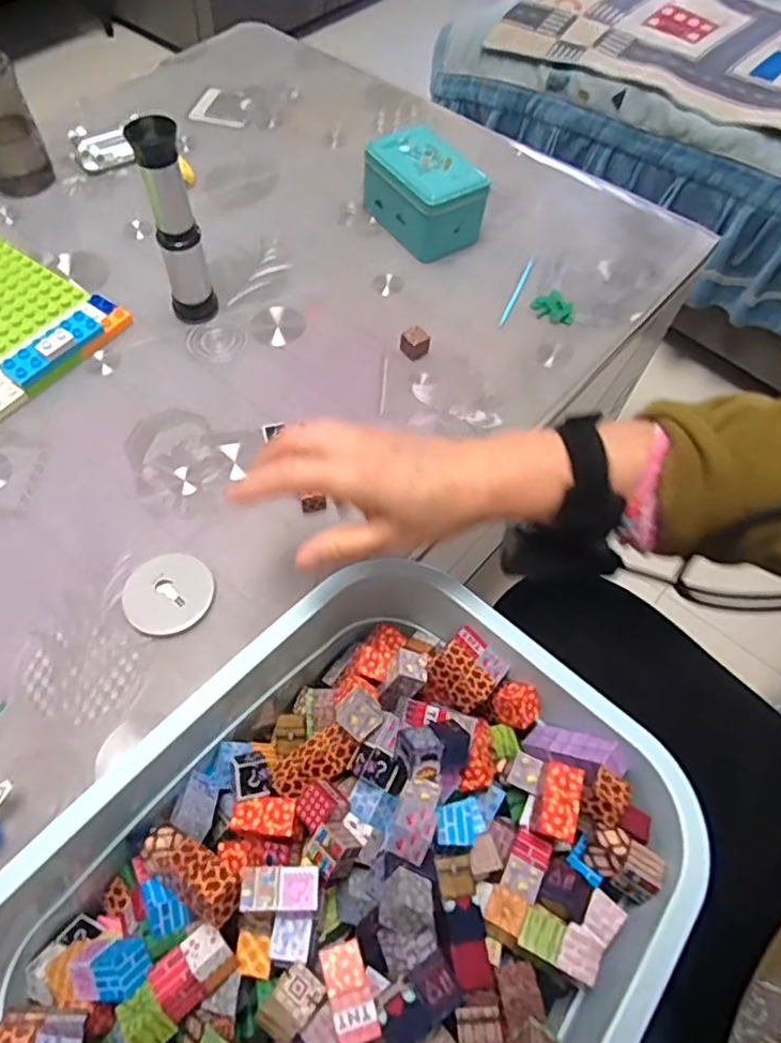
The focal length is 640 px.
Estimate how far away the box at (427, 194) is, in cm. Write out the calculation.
Edges: (422, 125), (422, 262)
Actual size ≈ 14.8 cm
Size in pixels = 262 - 125 = 137 px
Depth = focal length × actual size / size in pixels = 640 × 14.8 / 137 = 69.1 cm
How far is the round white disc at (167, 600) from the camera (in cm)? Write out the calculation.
Edges: (119, 596), (214, 596)
Actual size ≈ 7.2 cm
Size in pixels = 214 - 119 = 95 px
Depth = focal length × actual size / size in pixels = 640 × 7.2 / 95 = 48.5 cm
